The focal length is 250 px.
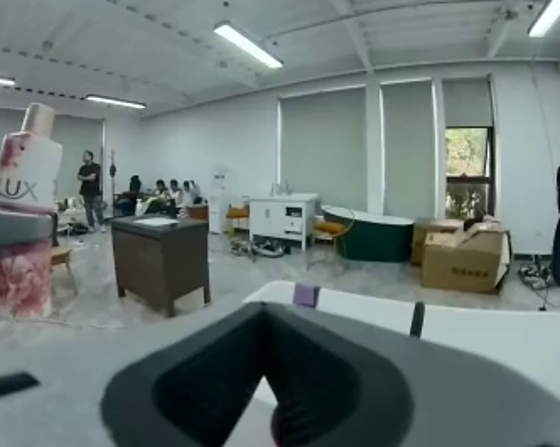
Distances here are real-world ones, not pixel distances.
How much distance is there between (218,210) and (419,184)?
3465mm

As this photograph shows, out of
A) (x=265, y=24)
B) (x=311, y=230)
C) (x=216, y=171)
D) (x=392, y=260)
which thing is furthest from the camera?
(x=216, y=171)

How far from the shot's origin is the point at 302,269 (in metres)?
3.13

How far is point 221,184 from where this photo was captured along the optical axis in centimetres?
475.6

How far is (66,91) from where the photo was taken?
370.4 centimetres

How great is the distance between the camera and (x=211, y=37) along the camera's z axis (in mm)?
2576

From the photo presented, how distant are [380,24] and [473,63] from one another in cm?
165.3

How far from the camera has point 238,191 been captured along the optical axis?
4.78 metres

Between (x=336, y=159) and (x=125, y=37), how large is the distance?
3.48 metres

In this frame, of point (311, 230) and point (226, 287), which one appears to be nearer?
point (226, 287)

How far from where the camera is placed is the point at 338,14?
2.13 m

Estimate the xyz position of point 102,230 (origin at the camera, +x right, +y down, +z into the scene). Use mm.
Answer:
(-3484, 231, 4434)

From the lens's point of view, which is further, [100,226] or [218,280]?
[100,226]

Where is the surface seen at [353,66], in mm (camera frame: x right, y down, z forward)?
(1100, -2274, 3203)

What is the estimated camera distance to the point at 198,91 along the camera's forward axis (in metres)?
4.58

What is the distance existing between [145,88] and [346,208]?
14.320ft

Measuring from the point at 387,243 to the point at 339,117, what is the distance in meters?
2.09

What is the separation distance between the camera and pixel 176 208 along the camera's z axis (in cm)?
465.5

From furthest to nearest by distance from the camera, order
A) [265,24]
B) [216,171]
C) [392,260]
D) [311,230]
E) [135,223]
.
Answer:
[216,171]
[311,230]
[392,260]
[265,24]
[135,223]

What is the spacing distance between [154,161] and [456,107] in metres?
6.30

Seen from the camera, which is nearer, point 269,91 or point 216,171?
point 269,91

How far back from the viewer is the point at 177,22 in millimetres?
2166

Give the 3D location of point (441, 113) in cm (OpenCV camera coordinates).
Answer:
(234.8, -150.8, 308.0)
